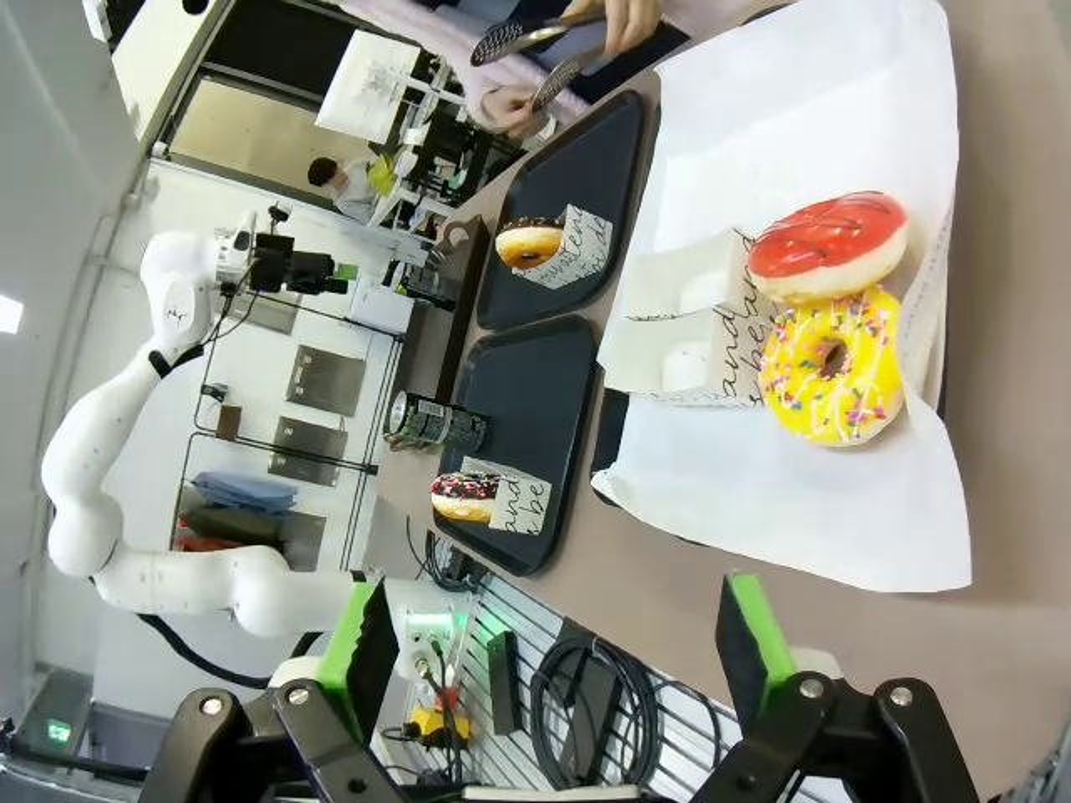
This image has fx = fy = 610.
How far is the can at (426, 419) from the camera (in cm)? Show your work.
True size ≈ 11.9 cm
Edges: (391, 413), (486, 431)
Size in pixels = √((486 − 391)² + (431 − 413)²) = 97 px
Depth = focal length × true size / size in pixels = 610 × 11.9 / 97 = 74.8 cm
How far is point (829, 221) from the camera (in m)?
0.278
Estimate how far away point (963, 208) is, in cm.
26.6
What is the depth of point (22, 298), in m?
2.451
